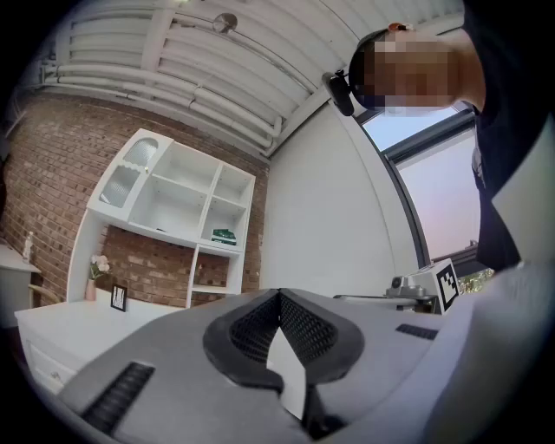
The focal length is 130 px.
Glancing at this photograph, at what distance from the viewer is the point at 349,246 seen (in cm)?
64.2

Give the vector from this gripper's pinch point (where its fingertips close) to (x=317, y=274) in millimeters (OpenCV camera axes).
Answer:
(227, 263, 627)

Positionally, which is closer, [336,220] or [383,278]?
[383,278]

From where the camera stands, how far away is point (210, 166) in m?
0.97

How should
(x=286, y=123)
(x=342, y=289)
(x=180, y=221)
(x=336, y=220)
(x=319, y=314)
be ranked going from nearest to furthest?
(x=319, y=314), (x=342, y=289), (x=336, y=220), (x=180, y=221), (x=286, y=123)

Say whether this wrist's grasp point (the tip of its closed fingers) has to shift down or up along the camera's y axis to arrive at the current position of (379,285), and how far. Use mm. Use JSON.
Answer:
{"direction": "down", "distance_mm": 231}

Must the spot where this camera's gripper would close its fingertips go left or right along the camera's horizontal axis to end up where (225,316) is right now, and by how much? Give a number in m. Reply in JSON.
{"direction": "left", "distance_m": 0.036}

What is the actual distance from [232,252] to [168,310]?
0.60m

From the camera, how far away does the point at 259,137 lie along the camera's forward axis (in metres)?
1.38

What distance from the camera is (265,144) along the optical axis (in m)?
1.45

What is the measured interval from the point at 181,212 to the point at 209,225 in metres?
0.24

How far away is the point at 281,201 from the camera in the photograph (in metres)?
1.28

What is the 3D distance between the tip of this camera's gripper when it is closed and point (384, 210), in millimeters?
655

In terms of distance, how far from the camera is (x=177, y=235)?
0.62 m

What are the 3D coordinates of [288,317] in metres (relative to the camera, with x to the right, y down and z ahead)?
(0.008, 0.075, 0.089)

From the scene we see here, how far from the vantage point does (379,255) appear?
508 millimetres

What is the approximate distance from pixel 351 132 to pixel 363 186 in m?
0.48

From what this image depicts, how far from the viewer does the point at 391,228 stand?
47.9cm

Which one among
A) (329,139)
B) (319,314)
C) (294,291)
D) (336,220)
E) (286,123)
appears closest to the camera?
(319,314)

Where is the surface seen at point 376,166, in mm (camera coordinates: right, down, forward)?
(547, -306, 598)

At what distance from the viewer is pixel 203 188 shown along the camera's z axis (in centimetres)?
102.5

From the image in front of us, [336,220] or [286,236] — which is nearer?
[336,220]

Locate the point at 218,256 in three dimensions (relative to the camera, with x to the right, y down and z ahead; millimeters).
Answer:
(-506, 289, 1021)

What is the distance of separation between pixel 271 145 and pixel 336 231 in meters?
1.34

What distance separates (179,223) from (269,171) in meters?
1.32

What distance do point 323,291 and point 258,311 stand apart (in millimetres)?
738

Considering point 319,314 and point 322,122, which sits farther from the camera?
point 322,122
